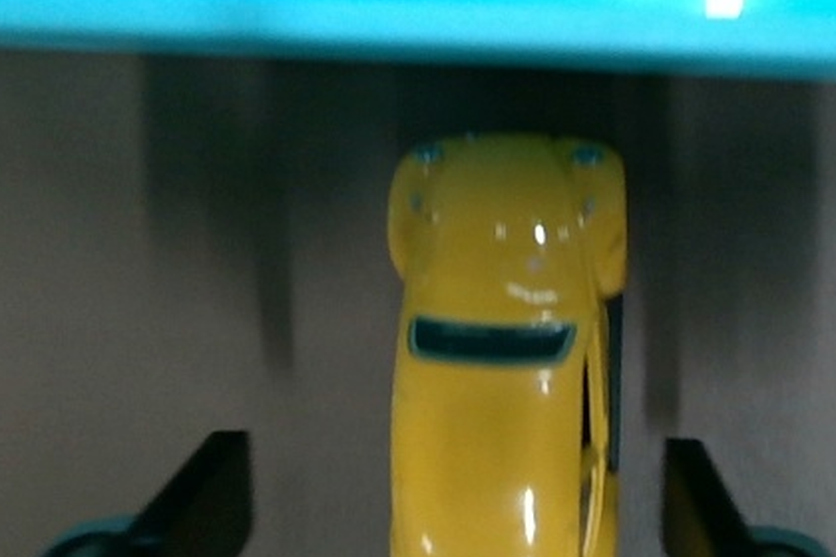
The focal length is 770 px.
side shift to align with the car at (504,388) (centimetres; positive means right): +1.0
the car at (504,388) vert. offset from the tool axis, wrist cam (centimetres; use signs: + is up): +2.9
